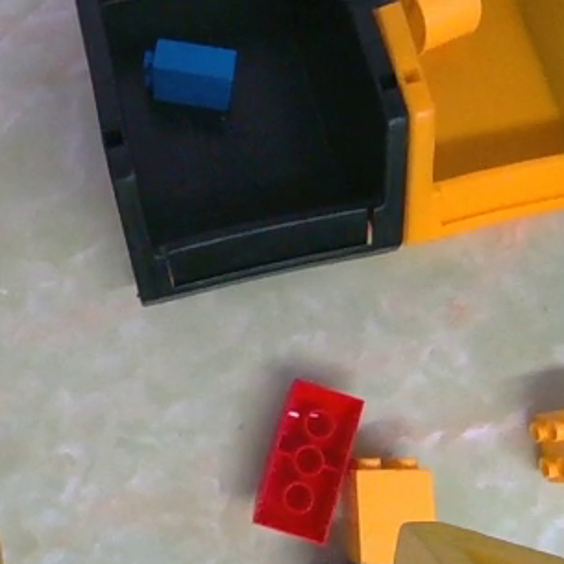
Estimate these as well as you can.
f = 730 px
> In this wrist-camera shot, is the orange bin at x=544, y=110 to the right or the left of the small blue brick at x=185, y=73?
right
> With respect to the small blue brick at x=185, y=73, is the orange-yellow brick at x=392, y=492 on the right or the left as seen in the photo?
right
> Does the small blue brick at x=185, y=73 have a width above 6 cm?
nope
